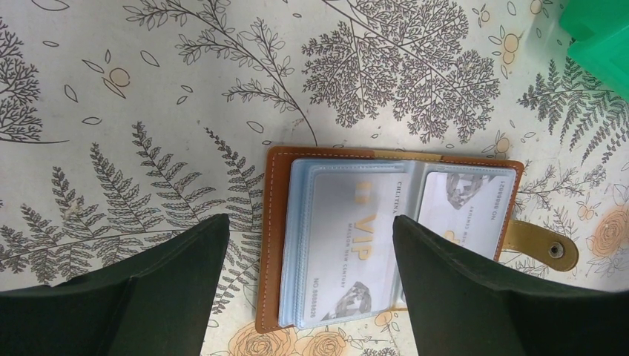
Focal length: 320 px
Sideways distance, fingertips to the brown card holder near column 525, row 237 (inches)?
right by 5.4 in

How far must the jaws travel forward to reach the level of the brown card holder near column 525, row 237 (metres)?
around 0.022 m

